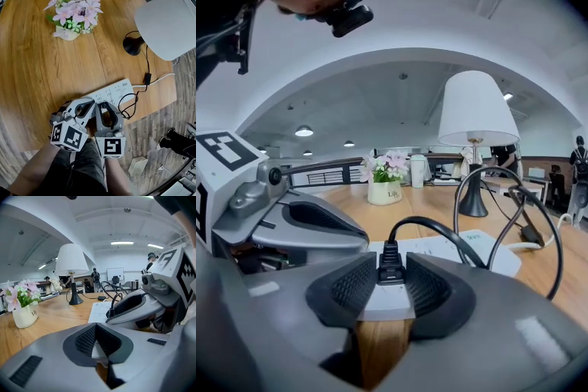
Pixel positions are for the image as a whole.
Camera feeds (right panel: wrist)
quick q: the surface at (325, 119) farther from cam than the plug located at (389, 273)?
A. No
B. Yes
B
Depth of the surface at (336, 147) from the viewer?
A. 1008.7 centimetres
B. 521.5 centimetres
B
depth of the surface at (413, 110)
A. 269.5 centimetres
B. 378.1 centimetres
B
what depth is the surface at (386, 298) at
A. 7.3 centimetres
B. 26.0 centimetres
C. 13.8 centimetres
A
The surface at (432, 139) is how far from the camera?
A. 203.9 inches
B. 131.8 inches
A
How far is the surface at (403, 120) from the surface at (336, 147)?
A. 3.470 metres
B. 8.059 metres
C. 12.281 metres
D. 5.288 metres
A
